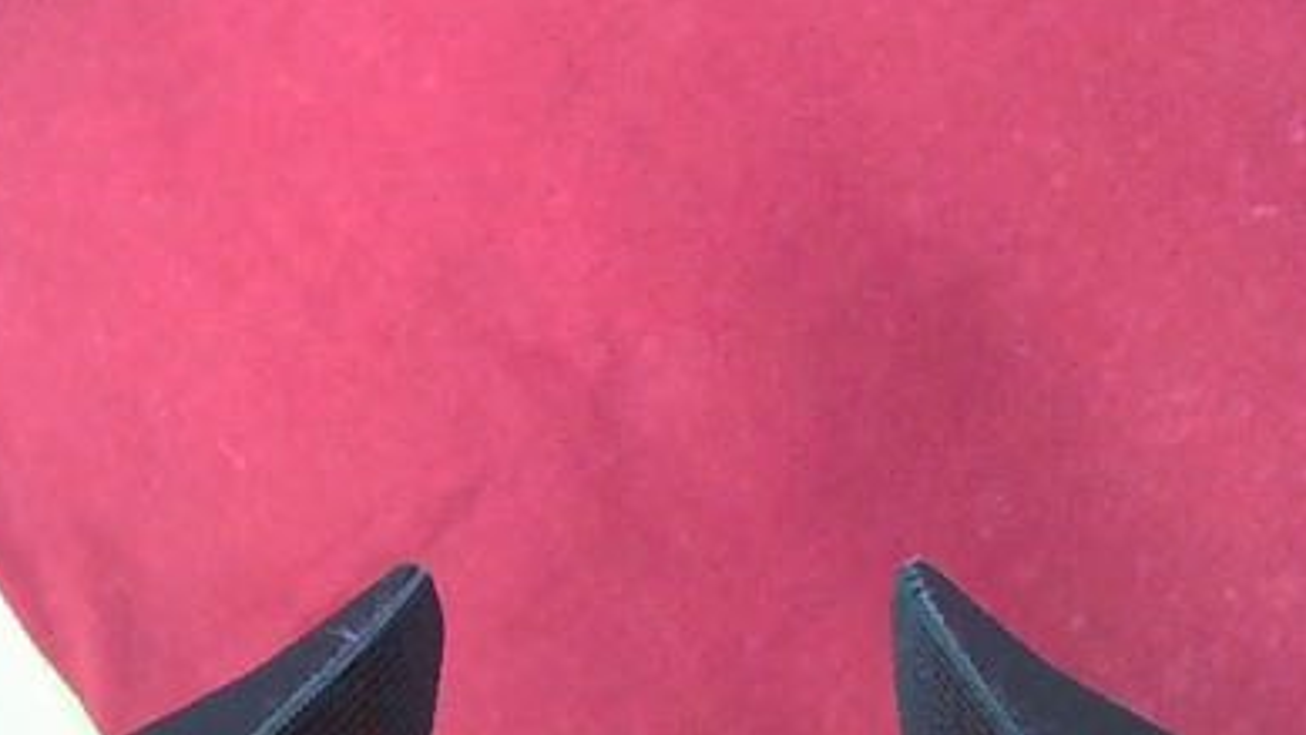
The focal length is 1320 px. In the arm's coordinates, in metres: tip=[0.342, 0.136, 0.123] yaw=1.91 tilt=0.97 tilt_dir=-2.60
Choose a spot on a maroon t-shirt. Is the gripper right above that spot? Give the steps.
Maroon t-shirt: at (659, 129)
Where the gripper would land: (837, 562)
Gap right in the image ≈ -0.035 m
Gap up in the image ≈ 0.088 m
Image right, in the arm's axes = (cos(yaw), sin(yaw)) = (cos(1.91), sin(1.91)) = (-0.333, 0.943)
Image up, in the arm's axes = (-sin(yaw), cos(yaw)) = (-0.943, -0.333)
Move = gap right × image right + gap up × image up = -0.035 × (-0.333, 0.943) + 0.088 × (-0.943, -0.333) = (-0.071, -0.062) m
New position = tip + move = (0.342, 0.136) + (-0.071, -0.062) = (0.271, 0.074) m
Distance to move = √((-0.071)² + (-0.062)²) = 0.094 m
Lined up (within 0.02 m)? 0.094 ≥ 0.02, so no
